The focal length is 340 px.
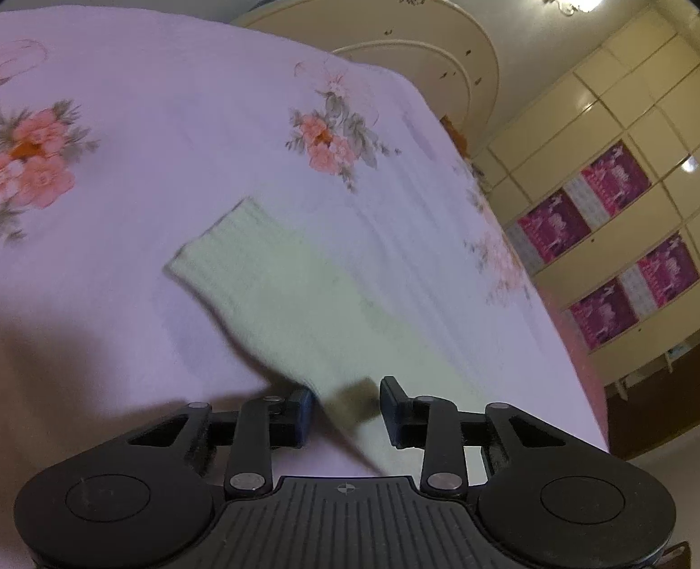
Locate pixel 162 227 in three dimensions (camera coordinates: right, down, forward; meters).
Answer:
(-0.075, -0.024, 0.120)

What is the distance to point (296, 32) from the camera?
742 mm

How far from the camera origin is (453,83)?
1317 millimetres

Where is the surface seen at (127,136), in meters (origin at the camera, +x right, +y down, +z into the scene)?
(-0.102, -0.070, 0.120)

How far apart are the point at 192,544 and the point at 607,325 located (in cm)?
276.9

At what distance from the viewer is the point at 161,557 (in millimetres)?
34

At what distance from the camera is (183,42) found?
0.557ft

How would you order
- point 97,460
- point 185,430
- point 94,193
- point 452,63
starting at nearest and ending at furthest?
1. point 97,460
2. point 185,430
3. point 94,193
4. point 452,63

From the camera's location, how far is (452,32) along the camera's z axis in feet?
3.240

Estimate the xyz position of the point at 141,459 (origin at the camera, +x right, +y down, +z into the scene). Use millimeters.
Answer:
(-48, 39, 58)

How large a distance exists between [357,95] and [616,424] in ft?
11.799

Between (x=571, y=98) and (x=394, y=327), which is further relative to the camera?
(x=571, y=98)

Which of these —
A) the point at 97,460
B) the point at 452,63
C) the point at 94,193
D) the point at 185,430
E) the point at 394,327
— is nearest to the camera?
the point at 97,460

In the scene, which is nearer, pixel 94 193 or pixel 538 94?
pixel 94 193

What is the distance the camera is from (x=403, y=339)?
0.549 ft

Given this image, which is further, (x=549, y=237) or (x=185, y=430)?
(x=549, y=237)

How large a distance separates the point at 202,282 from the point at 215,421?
0.052 metres

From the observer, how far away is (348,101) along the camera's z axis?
27.7 centimetres

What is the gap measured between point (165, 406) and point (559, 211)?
8.530ft

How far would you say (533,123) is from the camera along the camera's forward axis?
2033 mm

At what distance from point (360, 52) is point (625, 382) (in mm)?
3199

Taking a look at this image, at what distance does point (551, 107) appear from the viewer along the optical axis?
1.911 meters

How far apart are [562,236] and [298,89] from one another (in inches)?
96.81
